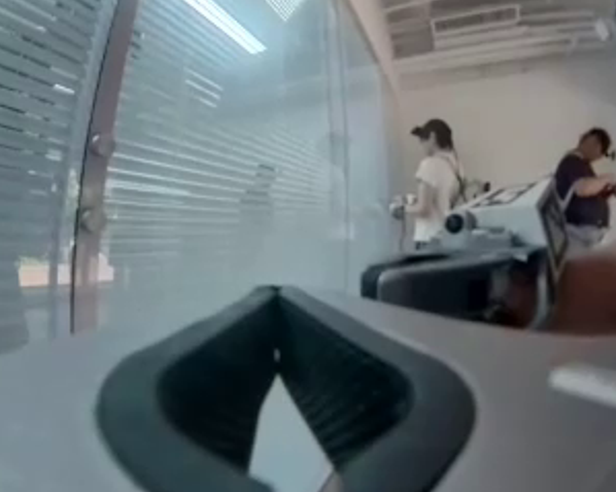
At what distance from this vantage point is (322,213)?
1108mm

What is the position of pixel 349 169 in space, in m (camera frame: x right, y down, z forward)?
(0.193, -0.337, 1.398)

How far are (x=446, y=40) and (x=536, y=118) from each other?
4.210 ft

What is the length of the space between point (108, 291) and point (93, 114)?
0.24m

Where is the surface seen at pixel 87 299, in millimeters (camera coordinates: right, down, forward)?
(-272, 86, 352)

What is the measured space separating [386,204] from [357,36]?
3.756 feet

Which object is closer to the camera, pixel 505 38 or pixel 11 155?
pixel 11 155

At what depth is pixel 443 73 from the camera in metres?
3.18

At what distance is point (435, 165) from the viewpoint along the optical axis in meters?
1.67

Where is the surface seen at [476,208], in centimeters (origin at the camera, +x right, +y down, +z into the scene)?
(14.3, -2.4, 25.8)

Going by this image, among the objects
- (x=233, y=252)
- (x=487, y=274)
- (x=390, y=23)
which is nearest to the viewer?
(x=487, y=274)

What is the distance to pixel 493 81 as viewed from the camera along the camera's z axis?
116.63 inches

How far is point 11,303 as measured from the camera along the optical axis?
0.910 feet

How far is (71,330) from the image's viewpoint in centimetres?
34.5

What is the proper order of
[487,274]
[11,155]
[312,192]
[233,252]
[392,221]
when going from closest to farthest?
[487,274] < [11,155] < [233,252] < [312,192] < [392,221]

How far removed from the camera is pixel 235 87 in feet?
1.99

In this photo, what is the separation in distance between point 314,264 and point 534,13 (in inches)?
139.10

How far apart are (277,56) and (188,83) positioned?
0.41 m

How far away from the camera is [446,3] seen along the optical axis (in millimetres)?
2573

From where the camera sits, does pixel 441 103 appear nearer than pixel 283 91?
No

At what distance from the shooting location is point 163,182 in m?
0.46

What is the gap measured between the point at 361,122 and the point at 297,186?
92.3 centimetres

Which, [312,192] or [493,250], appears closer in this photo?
[493,250]
